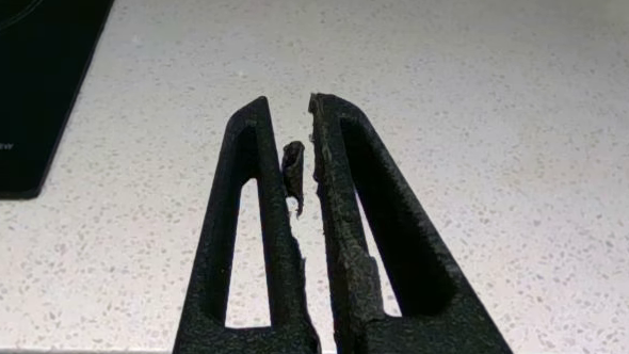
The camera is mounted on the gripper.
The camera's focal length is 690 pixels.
I'm trying to figure out if the surface at [520, 235] or the surface at [542, 127] is closer to the camera. Which?
the surface at [520, 235]

I'm trying to figure out if the surface at [394, 82] or the surface at [614, 9] is closer to the camera. Which?
the surface at [394, 82]

I'm trying to figure out if the surface at [86, 124] or the surface at [181, 250] is closer to the camera. Which?
the surface at [181, 250]

